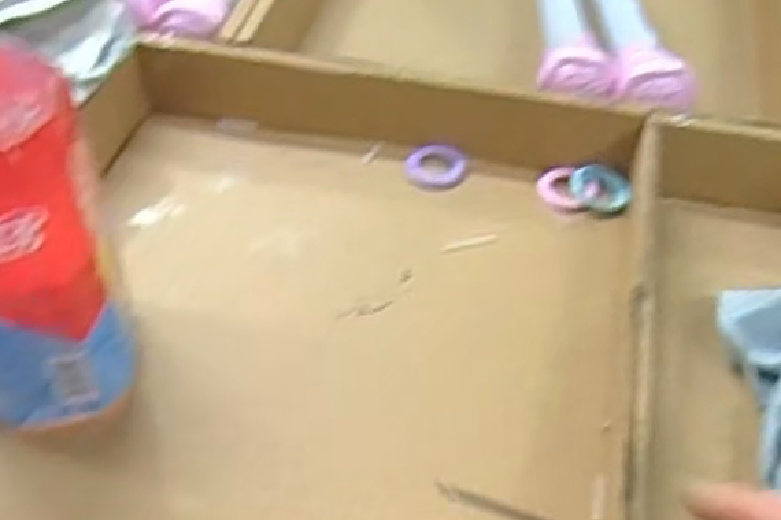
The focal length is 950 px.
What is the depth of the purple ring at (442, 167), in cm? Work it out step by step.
Endpoints: (403, 166), (468, 166)
True size ≈ 4.2 cm
Size in pixels = 468 - 403 = 65 px
Depth = focal length * true size / size in pixels = 950 * 4.2 / 65 = 61.4 cm
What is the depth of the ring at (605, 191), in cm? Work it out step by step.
Endpoints: (569, 189), (631, 189)
True size ≈ 4.0 cm
Size in pixels = 631 - 569 = 62 px
Depth = focal length * true size / size in pixels = 950 * 4.0 / 62 = 61.3 cm
